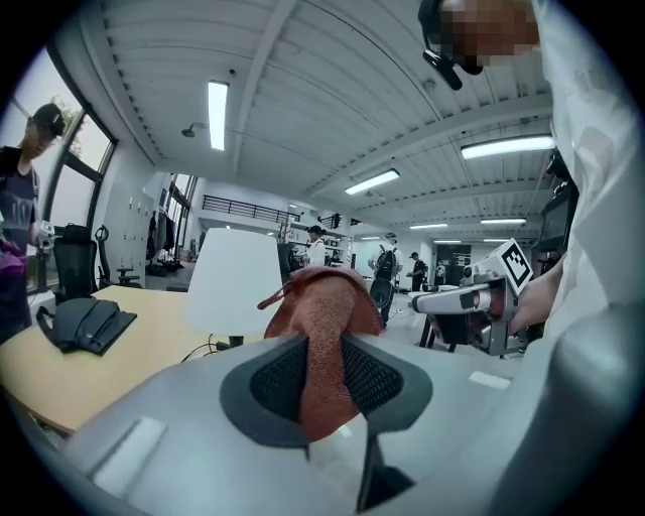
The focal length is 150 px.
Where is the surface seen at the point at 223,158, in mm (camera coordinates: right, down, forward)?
(-1958, -1995, 2422)

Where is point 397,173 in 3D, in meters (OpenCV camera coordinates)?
(1.172, -1.295, 2.020)

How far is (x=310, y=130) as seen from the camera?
178.5 centimetres

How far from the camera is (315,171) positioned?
2.936m

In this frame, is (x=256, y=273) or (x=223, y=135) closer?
(x=256, y=273)

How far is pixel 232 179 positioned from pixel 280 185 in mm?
1176

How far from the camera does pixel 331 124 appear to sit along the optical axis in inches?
64.68

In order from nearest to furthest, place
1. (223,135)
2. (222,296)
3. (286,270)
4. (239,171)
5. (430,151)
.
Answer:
(222,296), (286,270), (223,135), (430,151), (239,171)

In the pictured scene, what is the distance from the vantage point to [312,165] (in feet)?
8.930

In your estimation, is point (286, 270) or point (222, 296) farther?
point (286, 270)

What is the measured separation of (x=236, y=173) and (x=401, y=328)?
448.4cm

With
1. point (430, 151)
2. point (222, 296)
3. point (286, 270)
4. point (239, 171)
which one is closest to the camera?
point (222, 296)

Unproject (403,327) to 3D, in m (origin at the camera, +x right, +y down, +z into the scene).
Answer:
(1.466, 1.228, 2.382)

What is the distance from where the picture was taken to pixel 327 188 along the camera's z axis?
329.3 cm

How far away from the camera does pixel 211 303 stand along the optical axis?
0.207 metres

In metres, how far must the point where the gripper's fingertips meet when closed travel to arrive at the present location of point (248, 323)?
0.167

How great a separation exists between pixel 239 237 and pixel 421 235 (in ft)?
17.893

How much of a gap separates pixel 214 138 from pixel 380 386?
2596 mm

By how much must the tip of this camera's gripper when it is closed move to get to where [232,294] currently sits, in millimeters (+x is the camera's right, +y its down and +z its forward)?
(-150, 5, 110)

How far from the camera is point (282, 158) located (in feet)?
8.308

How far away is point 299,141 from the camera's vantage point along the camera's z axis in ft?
6.690

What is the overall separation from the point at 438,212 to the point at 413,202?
3.834 feet

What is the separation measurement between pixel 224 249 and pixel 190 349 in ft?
1.299

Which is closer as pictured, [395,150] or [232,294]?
[232,294]

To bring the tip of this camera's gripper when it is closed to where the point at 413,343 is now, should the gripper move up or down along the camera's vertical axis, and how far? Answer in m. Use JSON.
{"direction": "down", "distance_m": 1.163}

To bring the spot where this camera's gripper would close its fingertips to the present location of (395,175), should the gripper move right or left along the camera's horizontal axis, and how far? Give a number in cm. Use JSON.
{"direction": "right", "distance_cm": 115.4}

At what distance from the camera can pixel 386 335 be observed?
208.3 centimetres
